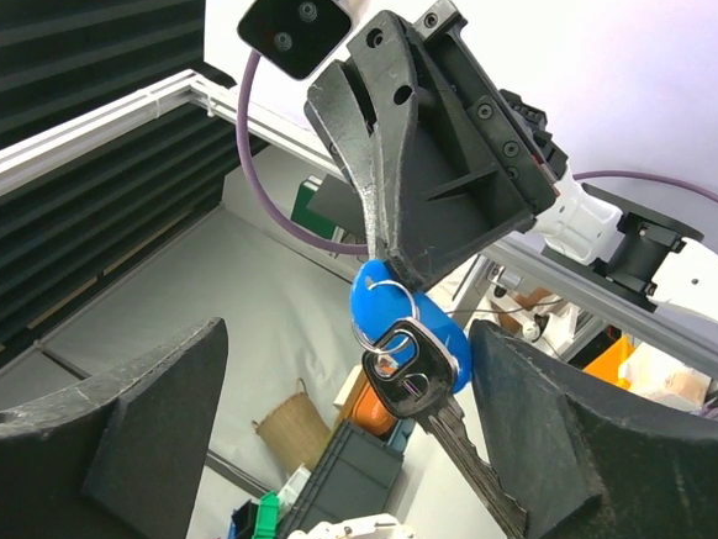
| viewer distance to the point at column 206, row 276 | 318.3 centimetres. |
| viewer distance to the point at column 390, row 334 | 11.9 centimetres. |
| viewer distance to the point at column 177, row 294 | 304.8 centimetres. |
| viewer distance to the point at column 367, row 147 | 18.4 centimetres. |
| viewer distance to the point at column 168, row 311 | 295.3 centimetres. |
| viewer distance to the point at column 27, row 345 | 264.6 centimetres. |
